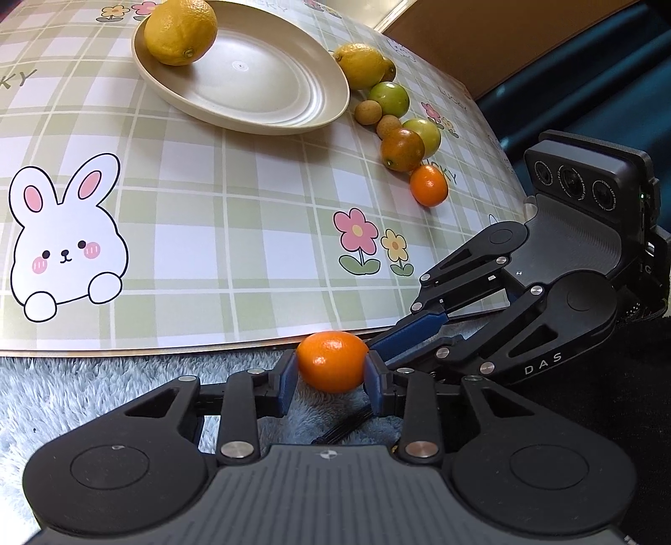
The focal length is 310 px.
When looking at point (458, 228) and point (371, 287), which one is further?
point (458, 228)

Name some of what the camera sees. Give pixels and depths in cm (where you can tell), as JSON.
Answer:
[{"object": "beige plate", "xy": [268, 100], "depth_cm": 21.8}, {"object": "fluffy blue rug", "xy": [105, 390], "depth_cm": 11.1}, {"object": "green checked cloth", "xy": [201, 234], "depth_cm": 16.3}, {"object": "small orange fruit", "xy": [331, 360], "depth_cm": 15.5}, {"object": "dark blue seat", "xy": [587, 105]}]

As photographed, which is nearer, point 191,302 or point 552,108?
point 191,302

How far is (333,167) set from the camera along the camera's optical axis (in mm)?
240

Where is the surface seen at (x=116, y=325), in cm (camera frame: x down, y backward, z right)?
(2.0, -12.3, -10.1)

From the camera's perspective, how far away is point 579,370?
104 mm

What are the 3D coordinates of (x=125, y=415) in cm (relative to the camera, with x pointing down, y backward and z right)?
(3.4, -6.3, -5.2)

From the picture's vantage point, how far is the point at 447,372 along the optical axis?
138 millimetres

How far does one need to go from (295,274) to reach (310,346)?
49 millimetres

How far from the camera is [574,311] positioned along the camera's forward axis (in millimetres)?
118

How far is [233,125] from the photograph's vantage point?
0.171 m

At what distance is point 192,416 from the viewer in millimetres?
82

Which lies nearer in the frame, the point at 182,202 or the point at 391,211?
the point at 182,202

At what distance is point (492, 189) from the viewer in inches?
17.06

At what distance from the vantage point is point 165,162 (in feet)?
0.526

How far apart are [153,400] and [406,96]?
1.109 feet

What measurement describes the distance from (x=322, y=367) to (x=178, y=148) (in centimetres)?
15.7

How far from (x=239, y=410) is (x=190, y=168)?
0.496 ft
